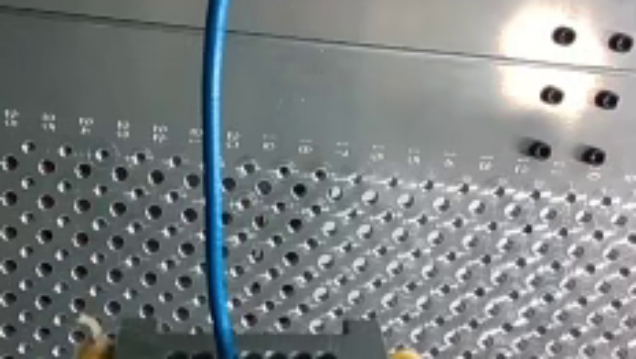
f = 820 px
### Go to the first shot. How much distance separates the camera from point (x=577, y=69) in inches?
~18.1 inches

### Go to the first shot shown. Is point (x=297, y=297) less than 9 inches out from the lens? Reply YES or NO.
NO

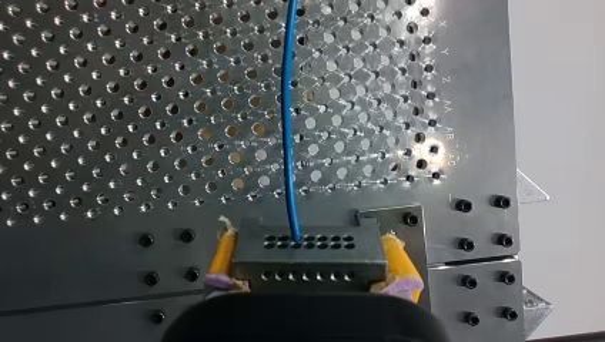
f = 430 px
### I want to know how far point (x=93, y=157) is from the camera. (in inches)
~12.5 inches

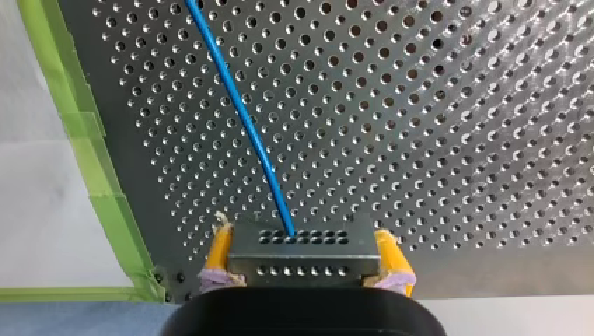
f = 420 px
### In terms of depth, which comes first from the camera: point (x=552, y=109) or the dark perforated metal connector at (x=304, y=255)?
the dark perforated metal connector at (x=304, y=255)

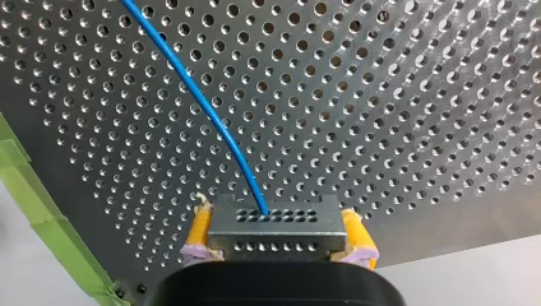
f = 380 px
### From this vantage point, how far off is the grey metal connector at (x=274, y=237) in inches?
~4.4 inches

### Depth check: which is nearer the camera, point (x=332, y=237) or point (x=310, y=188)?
point (x=332, y=237)

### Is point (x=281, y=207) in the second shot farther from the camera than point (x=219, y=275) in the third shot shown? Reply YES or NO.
YES

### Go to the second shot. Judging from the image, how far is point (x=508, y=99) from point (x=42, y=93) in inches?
~13.4 inches

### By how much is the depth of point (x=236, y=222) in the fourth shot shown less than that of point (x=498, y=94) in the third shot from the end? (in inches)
8.1 inches

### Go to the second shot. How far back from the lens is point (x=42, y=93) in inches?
~12.2 inches

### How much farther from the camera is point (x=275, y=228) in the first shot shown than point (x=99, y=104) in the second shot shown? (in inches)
5.8 inches

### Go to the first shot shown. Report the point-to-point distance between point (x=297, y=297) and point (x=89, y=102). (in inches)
~6.3 inches

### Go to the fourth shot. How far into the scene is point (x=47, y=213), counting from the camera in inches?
~15.3 inches

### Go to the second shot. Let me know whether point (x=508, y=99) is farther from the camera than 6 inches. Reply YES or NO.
YES

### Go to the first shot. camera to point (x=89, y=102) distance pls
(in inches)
~17.2 inches

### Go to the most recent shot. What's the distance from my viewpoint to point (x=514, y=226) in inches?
~14.1 inches

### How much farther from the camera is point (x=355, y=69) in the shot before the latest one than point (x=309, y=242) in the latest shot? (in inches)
9.0 inches

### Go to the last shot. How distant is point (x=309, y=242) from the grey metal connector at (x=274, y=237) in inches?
~0.4 inches

